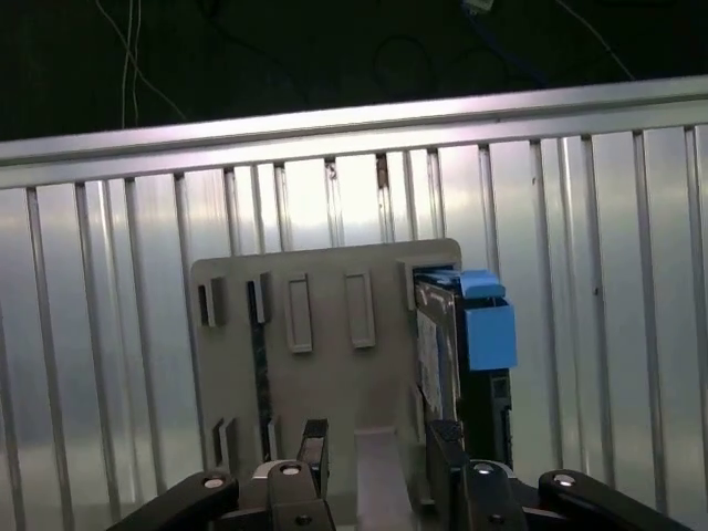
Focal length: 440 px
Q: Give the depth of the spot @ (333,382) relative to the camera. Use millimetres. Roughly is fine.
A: 337 mm.
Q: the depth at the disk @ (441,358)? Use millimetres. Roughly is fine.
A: 219 mm.
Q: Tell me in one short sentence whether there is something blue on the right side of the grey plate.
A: Yes, there is a blue piece on the right side of the grey plate.
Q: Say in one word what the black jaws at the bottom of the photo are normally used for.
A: Gripping
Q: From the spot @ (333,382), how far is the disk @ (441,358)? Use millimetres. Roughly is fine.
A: 139 mm.
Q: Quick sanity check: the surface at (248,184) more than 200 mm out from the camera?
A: Yep.
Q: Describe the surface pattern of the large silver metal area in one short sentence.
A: It has a row of parallel ridges and grooves.
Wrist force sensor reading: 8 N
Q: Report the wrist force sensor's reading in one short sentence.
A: The wrist force sensor reads 8 N.
